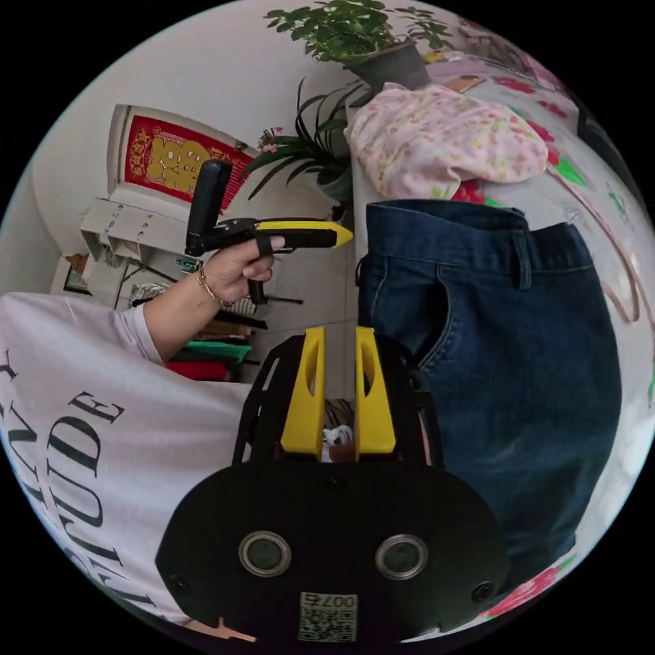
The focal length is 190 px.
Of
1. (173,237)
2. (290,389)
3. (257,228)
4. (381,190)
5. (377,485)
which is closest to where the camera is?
(377,485)

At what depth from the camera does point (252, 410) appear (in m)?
0.072

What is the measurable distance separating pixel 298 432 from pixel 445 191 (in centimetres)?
28.5

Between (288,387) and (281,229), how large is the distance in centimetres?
17.3

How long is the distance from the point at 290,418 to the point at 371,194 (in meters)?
0.350

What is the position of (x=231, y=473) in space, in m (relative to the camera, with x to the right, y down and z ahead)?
(-0.030, 0.042, 0.044)

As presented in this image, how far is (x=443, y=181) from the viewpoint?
0.538ft

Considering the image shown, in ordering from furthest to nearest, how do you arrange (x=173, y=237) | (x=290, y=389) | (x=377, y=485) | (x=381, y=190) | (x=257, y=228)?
(x=173, y=237), (x=381, y=190), (x=257, y=228), (x=290, y=389), (x=377, y=485)

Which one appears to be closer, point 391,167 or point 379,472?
point 379,472

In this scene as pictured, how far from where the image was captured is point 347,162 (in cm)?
69.7

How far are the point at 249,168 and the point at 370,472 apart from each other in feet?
3.580

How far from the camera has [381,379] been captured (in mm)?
82

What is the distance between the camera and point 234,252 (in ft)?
0.602

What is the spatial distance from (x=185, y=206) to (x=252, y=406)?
2.018 m

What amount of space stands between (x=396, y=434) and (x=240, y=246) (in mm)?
216

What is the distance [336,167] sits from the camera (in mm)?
740

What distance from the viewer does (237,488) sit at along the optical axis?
0.134 ft

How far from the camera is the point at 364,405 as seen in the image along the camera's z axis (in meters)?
0.072

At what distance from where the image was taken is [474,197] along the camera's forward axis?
0.164 metres

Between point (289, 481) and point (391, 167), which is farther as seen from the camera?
point (391, 167)

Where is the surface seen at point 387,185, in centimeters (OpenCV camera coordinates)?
(8.3, -21.3, 21.8)

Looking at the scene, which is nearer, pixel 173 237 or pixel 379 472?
pixel 379 472

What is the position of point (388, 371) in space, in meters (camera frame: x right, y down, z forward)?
(0.028, 0.017, 0.086)
